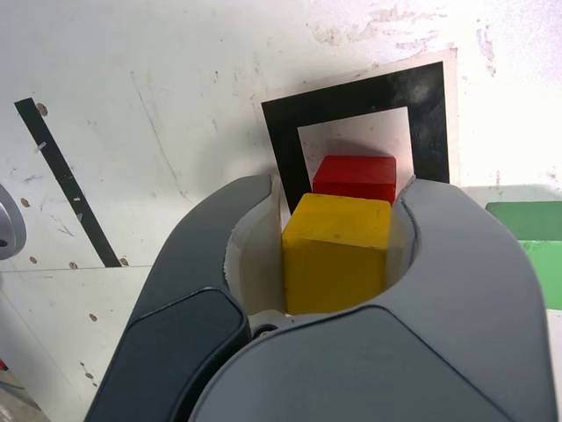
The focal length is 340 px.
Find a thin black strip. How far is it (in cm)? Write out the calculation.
Position in the image: (26, 107)
Edges: (23, 100), (111, 266)
Span in pixels = √((111 − 23)² + (266 − 100)²) = 188 px
Actual span ≈ 14.9 cm
Depth = focal length × actual span ÷ span in pixels = 340 × 14.9 ÷ 188 = 26.9 cm
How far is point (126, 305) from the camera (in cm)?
33.1
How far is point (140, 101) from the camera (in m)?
0.22
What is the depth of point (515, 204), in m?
0.18
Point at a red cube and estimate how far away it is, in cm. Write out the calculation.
Position in the image: (354, 176)
Edges: (318, 170), (395, 180)
Span in pixels = √((395 − 318)² + (180 − 170)²) = 78 px
Actual span ≈ 4.0 cm
Depth = focal length × actual span ÷ span in pixels = 340 × 4.0 ÷ 78 = 17.4 cm
